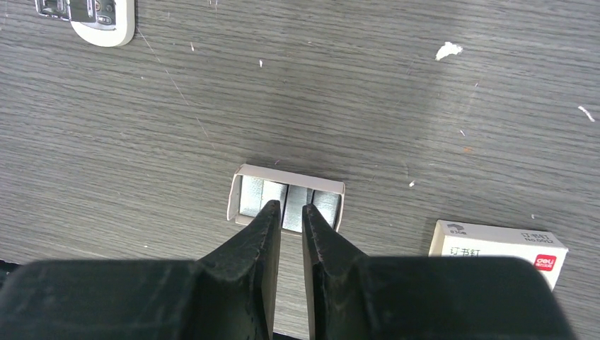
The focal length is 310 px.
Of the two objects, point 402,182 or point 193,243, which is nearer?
point 402,182

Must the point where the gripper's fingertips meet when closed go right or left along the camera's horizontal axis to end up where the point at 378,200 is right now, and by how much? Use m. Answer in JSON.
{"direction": "right", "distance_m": 0.046}

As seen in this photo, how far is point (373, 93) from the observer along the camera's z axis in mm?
141

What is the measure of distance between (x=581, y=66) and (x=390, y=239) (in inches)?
4.40

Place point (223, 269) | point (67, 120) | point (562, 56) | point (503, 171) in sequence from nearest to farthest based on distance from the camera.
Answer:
point (223, 269)
point (562, 56)
point (503, 171)
point (67, 120)

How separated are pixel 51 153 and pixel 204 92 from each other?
0.112 metres

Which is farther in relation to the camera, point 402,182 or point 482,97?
point 402,182

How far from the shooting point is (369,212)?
0.537 ft

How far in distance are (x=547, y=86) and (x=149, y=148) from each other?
19.5 centimetres

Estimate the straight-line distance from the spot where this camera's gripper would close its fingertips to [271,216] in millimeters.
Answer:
29

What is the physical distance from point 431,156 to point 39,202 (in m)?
0.243

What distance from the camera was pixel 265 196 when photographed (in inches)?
6.32

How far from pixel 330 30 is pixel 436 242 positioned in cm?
11.5

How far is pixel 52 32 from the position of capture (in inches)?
6.12

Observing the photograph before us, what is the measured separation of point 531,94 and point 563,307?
12.2cm

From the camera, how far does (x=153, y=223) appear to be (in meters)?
0.192

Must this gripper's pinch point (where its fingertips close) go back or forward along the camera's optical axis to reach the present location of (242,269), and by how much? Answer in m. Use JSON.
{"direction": "back", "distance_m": 0.078}

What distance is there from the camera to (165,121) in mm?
164

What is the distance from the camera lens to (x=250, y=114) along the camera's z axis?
154 mm

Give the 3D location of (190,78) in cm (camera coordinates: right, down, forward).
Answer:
(-5.3, -4.7, 15.3)

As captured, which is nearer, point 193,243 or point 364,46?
point 364,46

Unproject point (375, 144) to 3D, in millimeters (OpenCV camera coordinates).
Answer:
(39, -14, 149)

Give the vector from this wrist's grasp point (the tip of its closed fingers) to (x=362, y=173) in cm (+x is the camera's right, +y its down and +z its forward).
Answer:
(3.7, -1.8, 0.7)

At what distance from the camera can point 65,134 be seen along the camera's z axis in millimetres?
178

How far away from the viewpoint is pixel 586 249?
15.1 cm

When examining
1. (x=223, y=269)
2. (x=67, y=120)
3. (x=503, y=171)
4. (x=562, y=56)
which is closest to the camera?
(x=223, y=269)

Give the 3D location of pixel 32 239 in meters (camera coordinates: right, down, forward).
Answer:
(-0.189, 0.047, 0.216)
